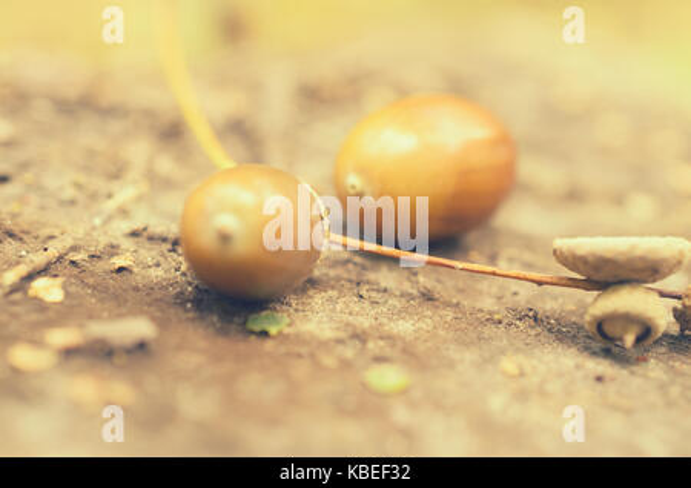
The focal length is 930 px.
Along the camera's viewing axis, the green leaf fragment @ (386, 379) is 0.093 meters out.
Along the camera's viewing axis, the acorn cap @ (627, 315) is 0.098 meters out.
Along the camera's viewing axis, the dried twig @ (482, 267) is 0.107 meters out.
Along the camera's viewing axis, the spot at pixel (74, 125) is 0.149 meters out.
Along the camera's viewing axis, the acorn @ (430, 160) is 0.117 meters out.
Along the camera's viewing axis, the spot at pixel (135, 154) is 0.142 meters out.
